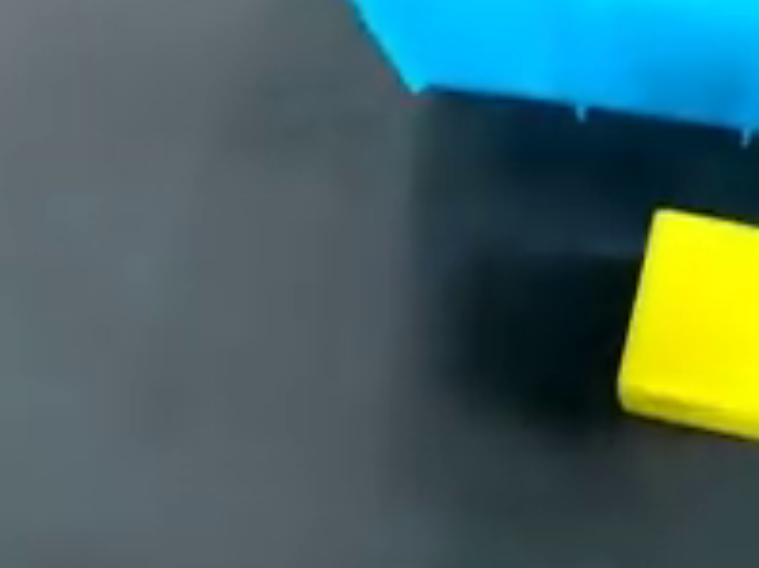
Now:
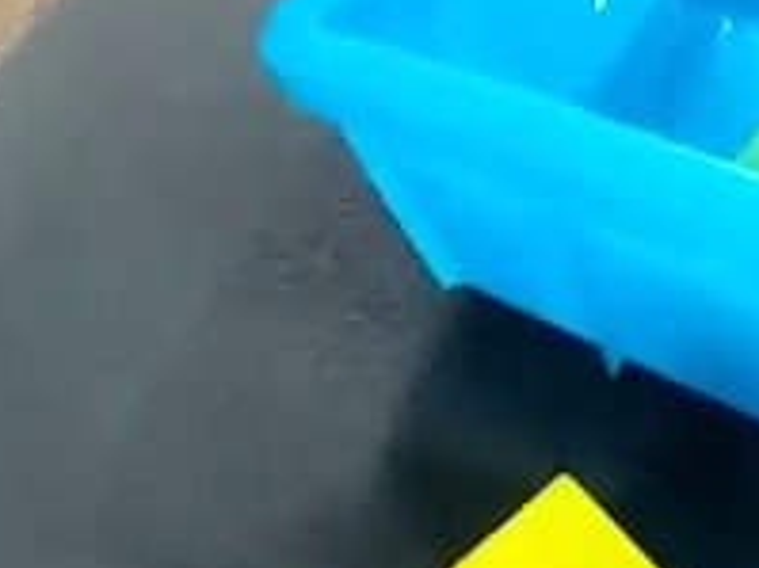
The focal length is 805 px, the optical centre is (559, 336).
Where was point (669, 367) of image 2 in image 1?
[626, 101]
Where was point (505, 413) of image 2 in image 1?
[496, 185]
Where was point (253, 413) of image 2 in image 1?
[272, 256]
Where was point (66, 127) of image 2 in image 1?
out of view
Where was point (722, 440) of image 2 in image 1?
[686, 149]
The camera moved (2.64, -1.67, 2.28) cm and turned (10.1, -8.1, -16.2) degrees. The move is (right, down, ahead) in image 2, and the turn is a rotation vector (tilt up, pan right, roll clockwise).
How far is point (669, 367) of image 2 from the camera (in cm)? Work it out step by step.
Same point in image 1: (626, 101)
Lens distortion: too large to triangulate
Depth: about 13.5 cm
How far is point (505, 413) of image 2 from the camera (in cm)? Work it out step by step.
Same point in image 1: (496, 185)
Lens distortion: small
Corrected for the turn = (496, 185) rotated by (-10.1, 8.1, 16.2) degrees = (633, 331)
Parallax in x = 633 - 505 = 128 px
Pixels from centre = 633 - 559 = 74 px
Depth = (focal length * move right - pixels from centre * move ahead) / parallax = (805 * 2.64 - 74 * 2.28) / 128 = (2125.2 - 168.72) / 128 = 1956.48 / 128 = 15.3 cm
